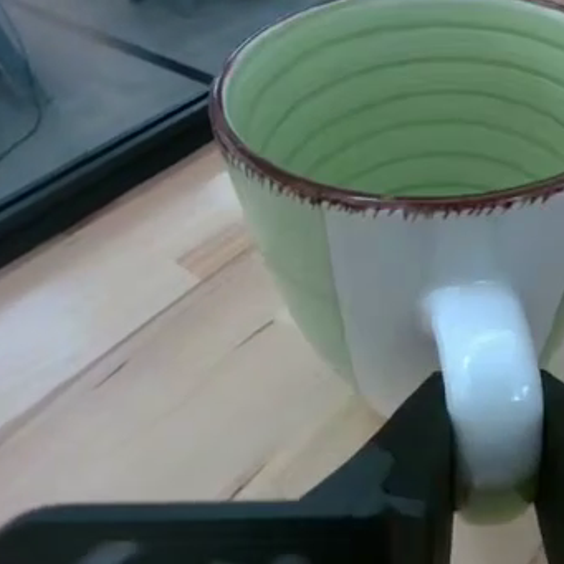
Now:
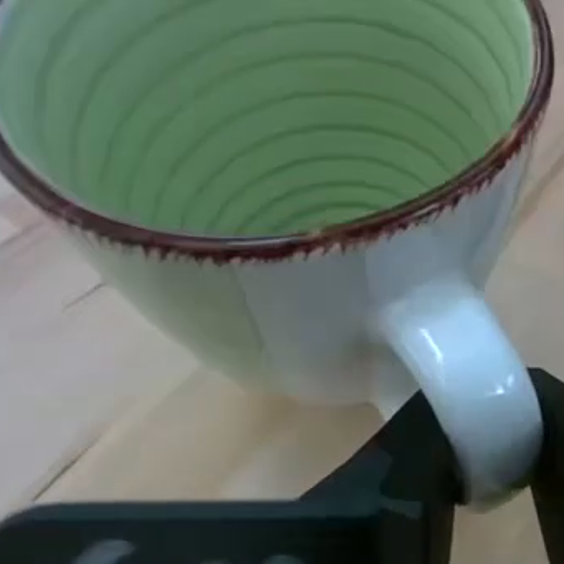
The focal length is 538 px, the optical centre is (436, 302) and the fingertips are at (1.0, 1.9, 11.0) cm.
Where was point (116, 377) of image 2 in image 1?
[277, 412]
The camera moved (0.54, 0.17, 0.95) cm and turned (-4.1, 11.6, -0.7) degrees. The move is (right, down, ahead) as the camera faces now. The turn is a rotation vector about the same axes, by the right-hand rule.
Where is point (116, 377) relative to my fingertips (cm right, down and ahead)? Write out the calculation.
Same point in image 1: (277, 412)
Lens distortion: small
Without the rotation = (277, 412) rotated by (4.1, -11.6, 0.7) degrees = (151, 377)
Parallax in x = 151 - 116 = 35 px
Pixels from centre = 151 - 436 = -285 px
Depth = (focal length * move right - pixels from centre * move ahead) / parallax = (538 * 0.54 - (-285) * 0.95) / 35 = (290.52 - (-270.75)) / 35 = 561.27 / 35 = 16.0 cm
Right of the camera = (x - centre x) * depth / focal length = (116 - 436) * 16.0 / 538 = -9.5 cm
Down from the camera = (y - centre y) * depth / focal length = (377 - 302) * 16.0 / 538 = 2.2 cm
Offset = (right, down, depth) - fingertips = (-9.5, 2.2, 16.0) - (1.0, 1.9, 11.0) = (-10.5, 0.3, 5.0) cm
Between the fingers? no
